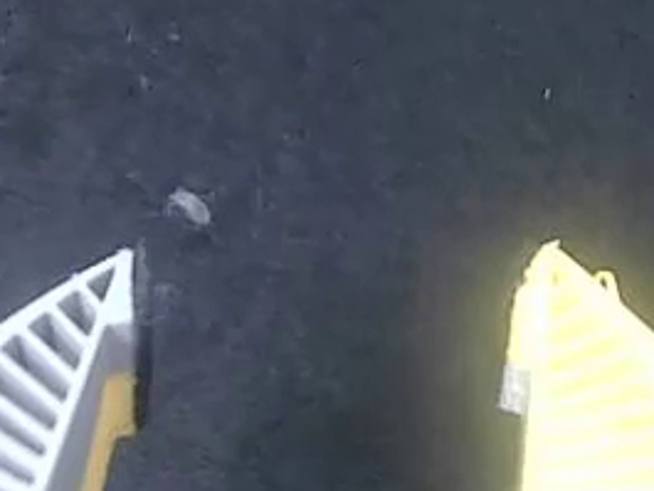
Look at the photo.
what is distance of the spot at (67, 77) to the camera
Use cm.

19 centimetres from the camera.

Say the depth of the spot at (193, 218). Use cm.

Its depth is about 18 centimetres.

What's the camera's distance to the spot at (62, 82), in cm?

Roughly 19 centimetres.

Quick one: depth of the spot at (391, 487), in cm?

Its depth is about 17 centimetres.

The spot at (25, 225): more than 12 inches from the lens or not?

no

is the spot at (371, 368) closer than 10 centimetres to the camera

no

